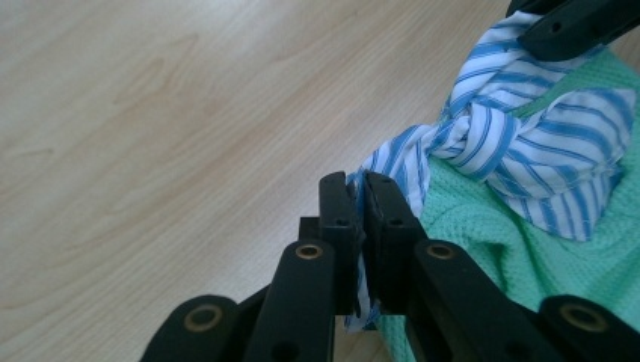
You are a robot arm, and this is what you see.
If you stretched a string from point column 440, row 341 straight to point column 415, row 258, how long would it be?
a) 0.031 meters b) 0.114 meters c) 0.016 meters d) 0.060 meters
c)
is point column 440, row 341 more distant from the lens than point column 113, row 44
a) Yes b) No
b)
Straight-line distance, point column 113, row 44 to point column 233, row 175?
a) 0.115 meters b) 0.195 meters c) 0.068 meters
a)
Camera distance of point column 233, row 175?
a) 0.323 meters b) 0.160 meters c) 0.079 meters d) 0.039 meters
b)
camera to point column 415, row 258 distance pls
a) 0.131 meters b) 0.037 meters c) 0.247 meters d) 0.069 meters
d)
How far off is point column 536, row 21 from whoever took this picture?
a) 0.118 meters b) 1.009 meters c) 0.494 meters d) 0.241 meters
a)
